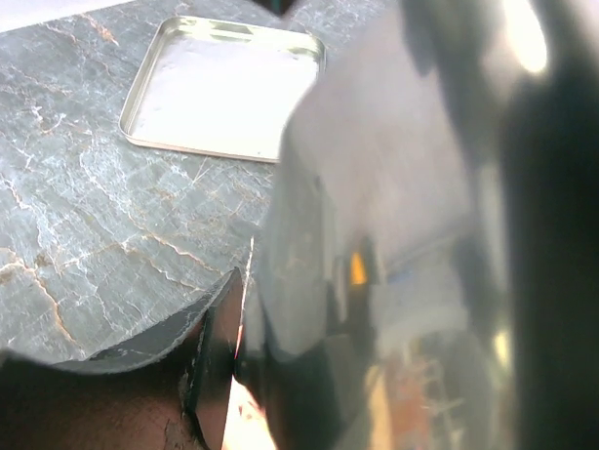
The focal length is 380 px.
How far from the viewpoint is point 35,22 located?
1.367 feet

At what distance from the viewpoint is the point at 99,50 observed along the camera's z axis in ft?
1.336

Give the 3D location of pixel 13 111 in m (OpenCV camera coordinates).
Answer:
(-0.267, -0.105, 0.355)

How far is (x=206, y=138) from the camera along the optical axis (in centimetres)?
36.1

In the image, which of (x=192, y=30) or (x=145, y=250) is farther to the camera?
(x=192, y=30)

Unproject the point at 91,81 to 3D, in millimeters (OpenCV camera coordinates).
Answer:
(-210, -145, 384)

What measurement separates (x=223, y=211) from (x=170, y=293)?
8.1 cm

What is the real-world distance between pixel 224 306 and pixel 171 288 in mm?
190

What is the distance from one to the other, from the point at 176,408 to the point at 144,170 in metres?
0.303

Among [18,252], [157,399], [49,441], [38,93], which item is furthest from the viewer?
[38,93]

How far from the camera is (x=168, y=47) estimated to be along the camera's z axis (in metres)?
0.419

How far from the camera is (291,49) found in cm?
44.0

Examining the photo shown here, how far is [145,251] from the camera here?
0.990 feet

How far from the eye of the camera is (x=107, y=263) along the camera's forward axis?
293mm

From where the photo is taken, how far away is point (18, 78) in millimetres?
376

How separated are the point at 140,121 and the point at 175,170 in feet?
0.220

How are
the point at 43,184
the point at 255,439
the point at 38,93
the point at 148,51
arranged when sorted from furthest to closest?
1. the point at 148,51
2. the point at 38,93
3. the point at 43,184
4. the point at 255,439

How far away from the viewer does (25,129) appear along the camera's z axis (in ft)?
1.138

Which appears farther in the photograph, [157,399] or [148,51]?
[148,51]

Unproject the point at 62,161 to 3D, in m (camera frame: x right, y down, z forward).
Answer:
(-0.208, -0.056, 0.334)

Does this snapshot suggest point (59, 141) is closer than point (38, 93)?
Yes

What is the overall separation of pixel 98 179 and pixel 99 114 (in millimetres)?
76

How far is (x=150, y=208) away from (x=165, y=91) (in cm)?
13.8
